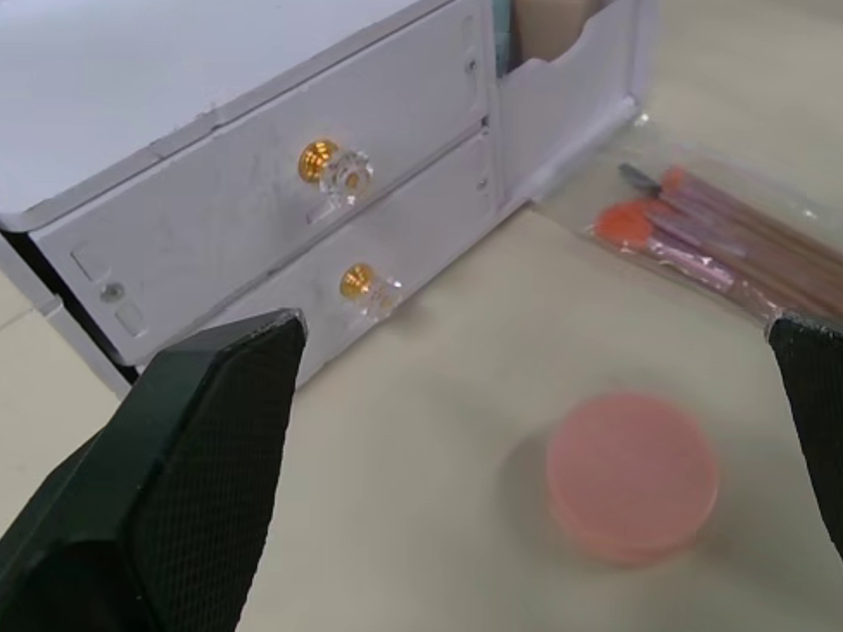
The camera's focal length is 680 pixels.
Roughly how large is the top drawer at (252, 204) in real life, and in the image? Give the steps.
Physical size ≈ 14.5 cm
Edges: (79, 300), (483, 77)
Size in pixels = √((483 − 79)² + (300 − 77)²) = 461 px
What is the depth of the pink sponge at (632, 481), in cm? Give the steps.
Physical size ≈ 5.6 cm
Edges: (632, 394), (632, 565)
Size in pixels = 565 − 394 = 171 px
Distance = focal length × physical size ÷ size in pixels = 680 × 5.6 ÷ 171 = 22.3 cm
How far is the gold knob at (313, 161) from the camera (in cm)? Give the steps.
Physical size ≈ 1.3 cm
Edges: (303, 178), (327, 140)
Size in pixels = √((327 − 303)² + (178 − 140)²) = 45 px
Distance = focal length × physical size ÷ size in pixels = 680 × 1.3 ÷ 45 = 19.6 cm
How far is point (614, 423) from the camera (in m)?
0.229
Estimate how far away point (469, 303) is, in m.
0.286
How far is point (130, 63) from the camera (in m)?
0.206
